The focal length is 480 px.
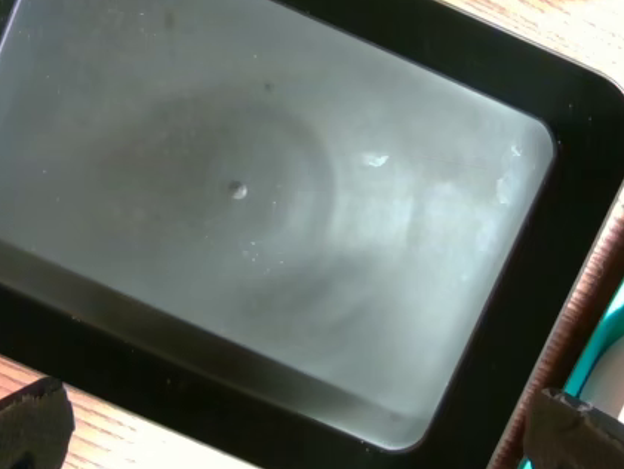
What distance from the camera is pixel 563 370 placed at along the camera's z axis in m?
0.226

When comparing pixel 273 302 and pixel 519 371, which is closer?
pixel 519 371

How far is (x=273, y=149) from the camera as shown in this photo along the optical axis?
220 millimetres

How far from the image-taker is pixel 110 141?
0.219m

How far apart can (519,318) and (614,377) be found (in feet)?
0.136

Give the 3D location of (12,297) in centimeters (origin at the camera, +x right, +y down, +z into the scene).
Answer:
(-14.0, 2.9, 22.0)

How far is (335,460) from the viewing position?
207 mm

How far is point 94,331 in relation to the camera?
8.71 inches

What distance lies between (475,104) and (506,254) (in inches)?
2.74

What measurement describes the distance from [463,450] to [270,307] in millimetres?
102

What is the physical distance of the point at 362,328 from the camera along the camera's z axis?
0.224m

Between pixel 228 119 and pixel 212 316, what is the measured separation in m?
0.091

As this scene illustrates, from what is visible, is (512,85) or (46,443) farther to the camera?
(512,85)

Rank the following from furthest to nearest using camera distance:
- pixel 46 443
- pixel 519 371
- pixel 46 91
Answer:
pixel 46 91, pixel 519 371, pixel 46 443

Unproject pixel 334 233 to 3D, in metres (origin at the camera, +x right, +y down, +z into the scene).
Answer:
(0.010, 0.000, 0.222)

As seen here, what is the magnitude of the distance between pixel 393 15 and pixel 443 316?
132 millimetres

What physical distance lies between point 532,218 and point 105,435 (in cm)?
22.4

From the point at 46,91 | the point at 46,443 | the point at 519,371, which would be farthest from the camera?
the point at 46,91

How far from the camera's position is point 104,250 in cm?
22.2

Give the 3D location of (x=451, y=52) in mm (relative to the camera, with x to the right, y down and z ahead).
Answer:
(58, -75, 201)

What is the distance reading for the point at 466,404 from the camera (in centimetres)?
21.1

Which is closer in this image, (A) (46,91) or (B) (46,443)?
(B) (46,443)

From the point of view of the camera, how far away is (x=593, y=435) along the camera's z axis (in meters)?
0.076
